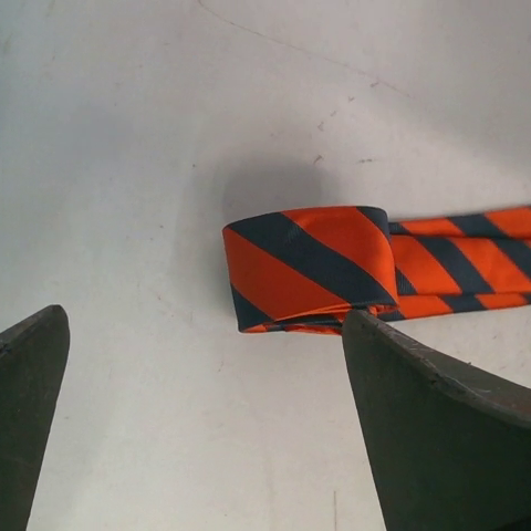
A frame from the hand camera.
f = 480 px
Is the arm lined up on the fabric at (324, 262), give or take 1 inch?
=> No.
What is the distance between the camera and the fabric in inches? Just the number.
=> 8.2
